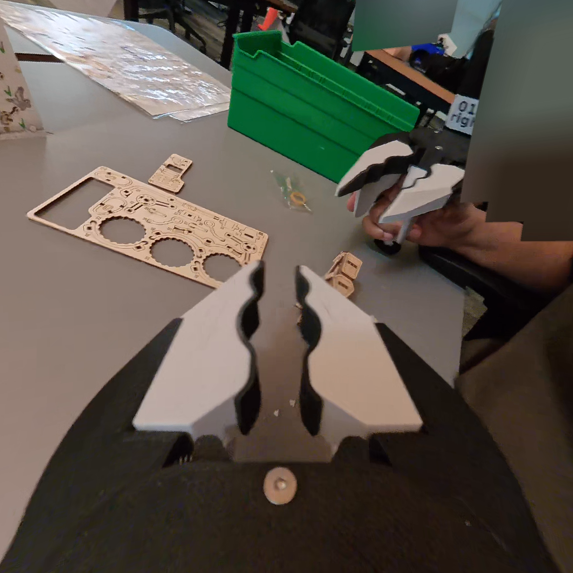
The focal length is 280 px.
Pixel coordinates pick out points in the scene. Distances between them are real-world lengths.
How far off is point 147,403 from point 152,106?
0.424 metres

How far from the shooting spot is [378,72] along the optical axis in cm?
146.3

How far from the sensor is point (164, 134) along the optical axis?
34.2 cm

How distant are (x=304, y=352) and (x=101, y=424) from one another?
0.163 m

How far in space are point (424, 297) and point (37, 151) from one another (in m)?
0.402

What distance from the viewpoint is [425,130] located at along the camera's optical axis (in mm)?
278

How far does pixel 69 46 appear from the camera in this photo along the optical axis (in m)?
0.392

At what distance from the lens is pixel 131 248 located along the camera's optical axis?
214 millimetres

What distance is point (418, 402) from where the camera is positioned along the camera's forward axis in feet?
0.225

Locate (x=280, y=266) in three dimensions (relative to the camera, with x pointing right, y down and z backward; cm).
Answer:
(-0.6, -1.9, -26.8)

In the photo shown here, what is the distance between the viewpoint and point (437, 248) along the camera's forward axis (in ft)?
1.211

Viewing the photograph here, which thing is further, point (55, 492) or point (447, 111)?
point (447, 111)

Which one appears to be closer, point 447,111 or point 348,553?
point 348,553

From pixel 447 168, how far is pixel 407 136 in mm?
59

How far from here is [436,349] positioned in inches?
10.80

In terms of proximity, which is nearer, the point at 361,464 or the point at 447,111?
the point at 361,464

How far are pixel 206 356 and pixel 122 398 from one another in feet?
0.073

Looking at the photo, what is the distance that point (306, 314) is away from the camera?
106mm

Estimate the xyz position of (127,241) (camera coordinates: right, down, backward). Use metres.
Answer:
(-0.124, -0.035, -0.221)

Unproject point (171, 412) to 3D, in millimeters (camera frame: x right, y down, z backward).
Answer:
(-27, 30, -65)

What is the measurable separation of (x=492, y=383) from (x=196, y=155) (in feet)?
1.259
